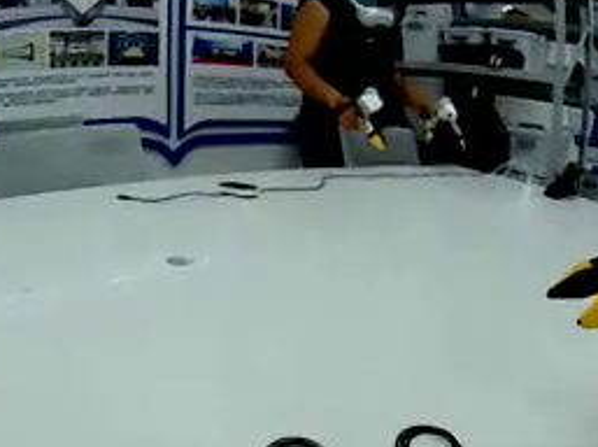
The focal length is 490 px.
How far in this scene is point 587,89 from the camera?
2.621m

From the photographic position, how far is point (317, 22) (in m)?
1.636

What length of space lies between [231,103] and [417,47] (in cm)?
117.6

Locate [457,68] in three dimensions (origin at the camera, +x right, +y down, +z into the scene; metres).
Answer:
(0.881, -0.842, 2.510)

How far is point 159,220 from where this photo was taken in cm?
85.1

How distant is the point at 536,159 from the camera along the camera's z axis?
2.590m

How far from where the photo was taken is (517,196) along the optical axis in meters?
1.423

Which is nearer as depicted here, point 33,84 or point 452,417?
point 452,417

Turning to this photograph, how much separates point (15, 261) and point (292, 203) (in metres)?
0.581

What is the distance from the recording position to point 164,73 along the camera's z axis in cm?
232.9

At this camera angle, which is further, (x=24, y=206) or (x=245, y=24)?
(x=245, y=24)

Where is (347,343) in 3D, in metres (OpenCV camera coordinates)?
(0.049, 0.114, 0.467)

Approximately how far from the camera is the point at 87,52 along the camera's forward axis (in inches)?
80.28

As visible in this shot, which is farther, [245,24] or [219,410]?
[245,24]

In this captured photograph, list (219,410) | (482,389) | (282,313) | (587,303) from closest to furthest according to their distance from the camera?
(219,410) < (482,389) < (282,313) < (587,303)

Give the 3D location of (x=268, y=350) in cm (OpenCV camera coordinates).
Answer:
(-2.6, 11.6, 44.4)

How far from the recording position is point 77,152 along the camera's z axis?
1094mm

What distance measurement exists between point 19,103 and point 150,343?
1932mm

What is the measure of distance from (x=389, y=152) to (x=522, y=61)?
114.8cm

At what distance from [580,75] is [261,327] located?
114.85 inches

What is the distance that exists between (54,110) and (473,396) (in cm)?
215.6

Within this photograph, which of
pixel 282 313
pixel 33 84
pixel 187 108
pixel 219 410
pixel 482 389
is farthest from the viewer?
pixel 187 108

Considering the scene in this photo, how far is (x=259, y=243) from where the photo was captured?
0.757 meters
